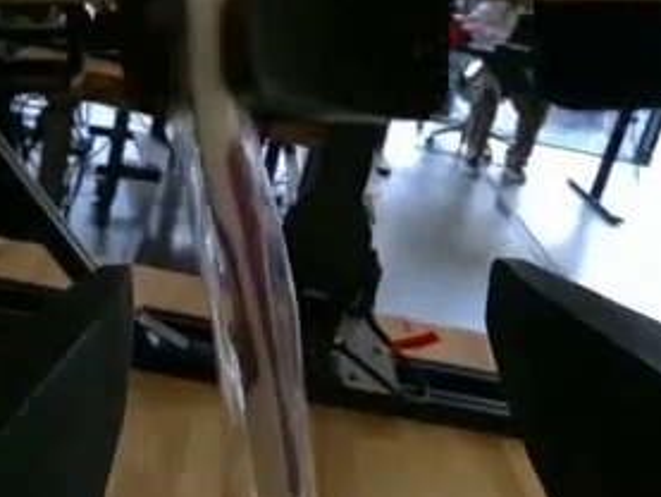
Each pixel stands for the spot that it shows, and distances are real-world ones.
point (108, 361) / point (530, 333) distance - 5.1 cm
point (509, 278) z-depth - 10.5 cm
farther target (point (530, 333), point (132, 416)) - point (132, 416)
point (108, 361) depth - 9.0 cm
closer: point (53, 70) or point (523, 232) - point (53, 70)
